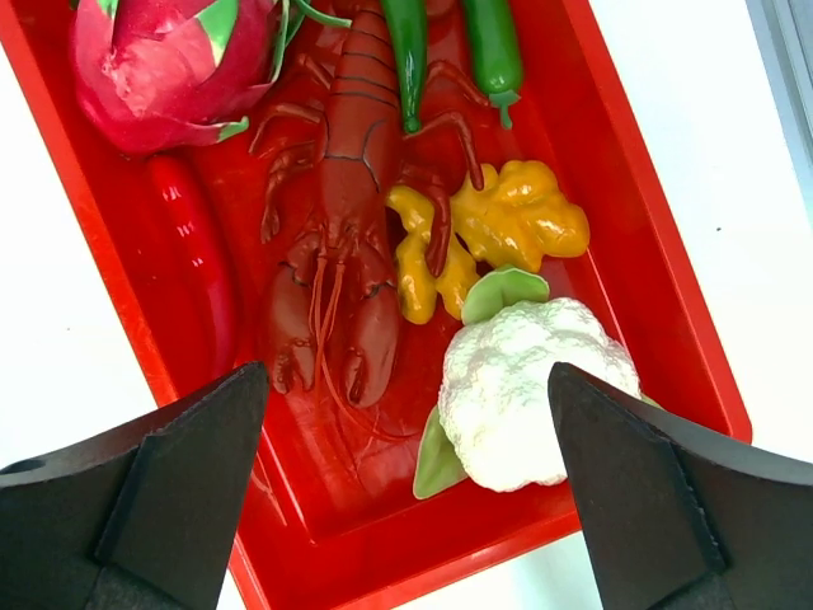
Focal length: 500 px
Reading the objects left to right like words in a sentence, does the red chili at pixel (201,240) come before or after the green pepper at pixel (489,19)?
before

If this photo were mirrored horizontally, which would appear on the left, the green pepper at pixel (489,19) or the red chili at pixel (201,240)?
the green pepper

